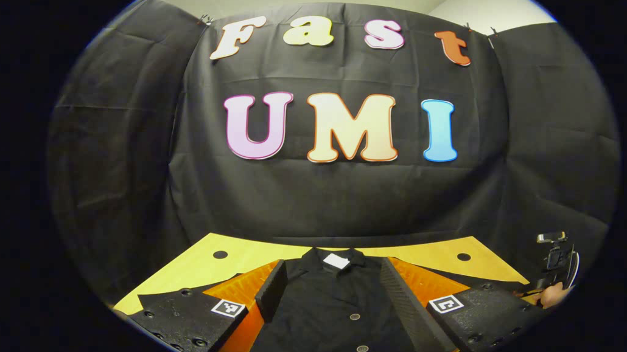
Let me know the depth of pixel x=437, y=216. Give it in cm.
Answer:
76cm.
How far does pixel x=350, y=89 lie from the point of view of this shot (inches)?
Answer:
29in.
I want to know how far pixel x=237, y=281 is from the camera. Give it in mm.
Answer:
103mm.
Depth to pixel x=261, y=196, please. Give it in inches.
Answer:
32in.
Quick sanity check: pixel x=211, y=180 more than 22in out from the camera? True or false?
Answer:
True.
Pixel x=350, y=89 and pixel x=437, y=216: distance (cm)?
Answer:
78cm.
